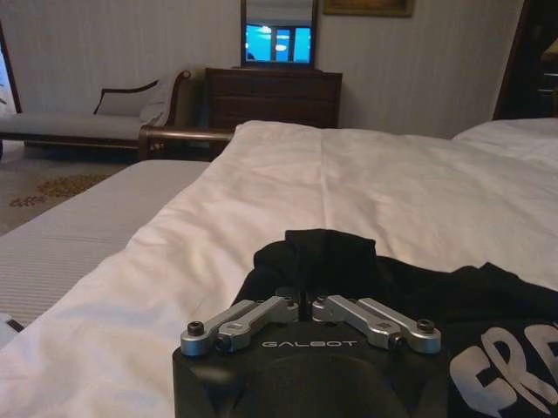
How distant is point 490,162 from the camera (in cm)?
97.3

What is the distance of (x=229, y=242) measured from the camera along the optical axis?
18.42 inches

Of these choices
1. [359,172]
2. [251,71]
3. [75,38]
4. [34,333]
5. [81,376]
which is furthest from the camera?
[75,38]

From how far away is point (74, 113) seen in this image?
3.23m

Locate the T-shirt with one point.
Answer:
[327,258]

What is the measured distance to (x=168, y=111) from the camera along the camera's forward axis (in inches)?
106.87

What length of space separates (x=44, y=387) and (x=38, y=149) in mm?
3941

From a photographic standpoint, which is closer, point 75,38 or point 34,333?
point 34,333

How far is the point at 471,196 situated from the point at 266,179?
42.4cm

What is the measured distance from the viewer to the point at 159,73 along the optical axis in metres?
3.26

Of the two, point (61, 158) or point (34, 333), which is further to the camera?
point (61, 158)

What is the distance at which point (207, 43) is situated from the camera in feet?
10.34

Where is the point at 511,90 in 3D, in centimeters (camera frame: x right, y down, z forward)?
(203.8, -108.0, 300.2)

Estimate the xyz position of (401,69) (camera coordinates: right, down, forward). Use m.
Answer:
(1.121, -1.324, 3.153)

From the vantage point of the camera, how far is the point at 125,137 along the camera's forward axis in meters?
2.81

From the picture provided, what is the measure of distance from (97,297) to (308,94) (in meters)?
2.73

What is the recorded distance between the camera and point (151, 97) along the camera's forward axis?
3063mm

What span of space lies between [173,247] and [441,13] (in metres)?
3.46
